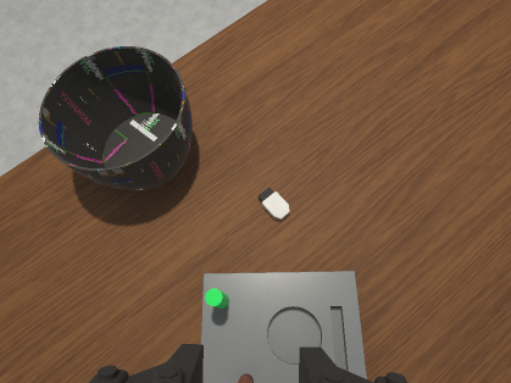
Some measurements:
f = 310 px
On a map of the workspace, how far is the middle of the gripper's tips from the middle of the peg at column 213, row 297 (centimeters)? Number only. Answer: 5.2
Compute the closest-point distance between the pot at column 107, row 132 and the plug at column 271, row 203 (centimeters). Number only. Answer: 8.4
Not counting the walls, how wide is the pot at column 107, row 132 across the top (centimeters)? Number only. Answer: 12.8
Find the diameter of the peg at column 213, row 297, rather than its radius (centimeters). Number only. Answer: 1.3
